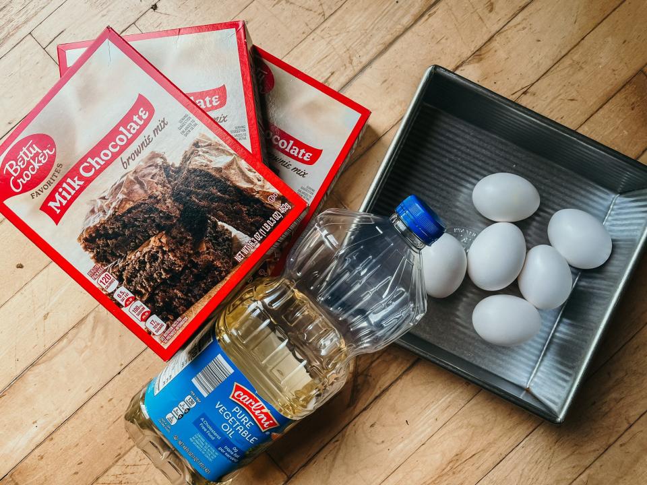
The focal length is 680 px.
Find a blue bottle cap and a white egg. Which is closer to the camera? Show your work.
Blue bottle cap: at (420, 219), depth: about 47.7 cm
White egg: at (505, 197), depth: about 56.9 cm
Compare the depths: 47.7 < 56.9
Answer: blue bottle cap
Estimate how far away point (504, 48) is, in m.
0.602
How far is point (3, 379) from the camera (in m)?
0.599
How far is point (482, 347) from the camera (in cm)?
59.2
